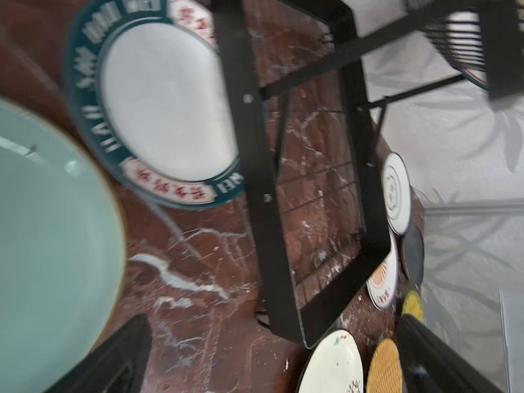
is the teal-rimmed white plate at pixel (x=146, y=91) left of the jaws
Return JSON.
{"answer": true}
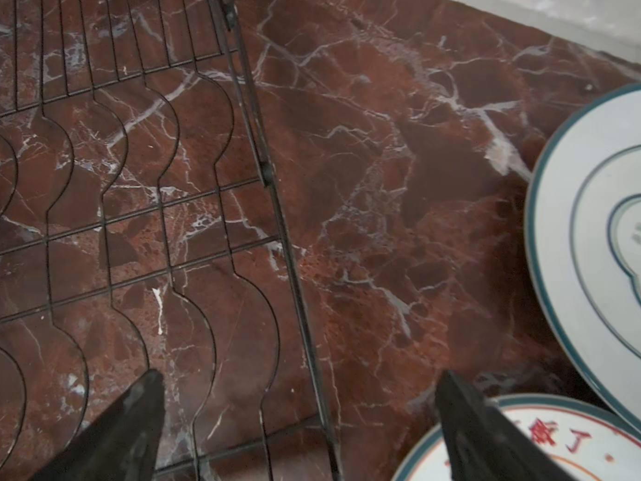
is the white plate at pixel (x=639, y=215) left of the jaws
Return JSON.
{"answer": false}
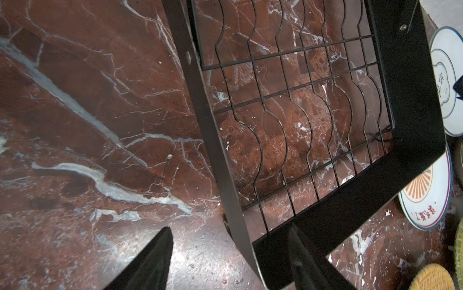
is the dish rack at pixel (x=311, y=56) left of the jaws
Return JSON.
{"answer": false}
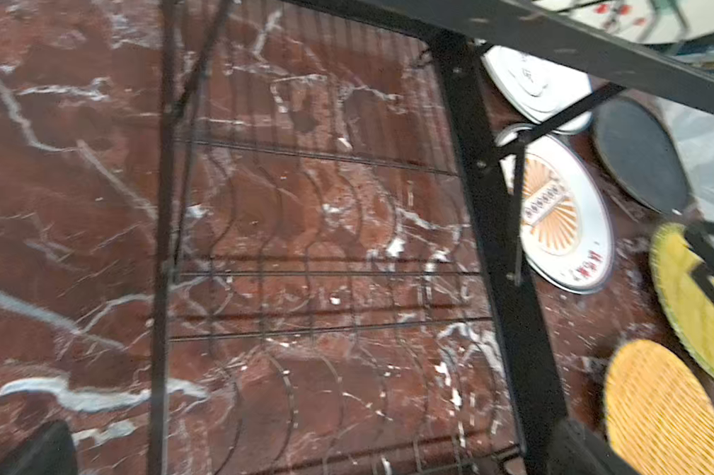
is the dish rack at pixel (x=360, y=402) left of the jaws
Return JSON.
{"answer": false}
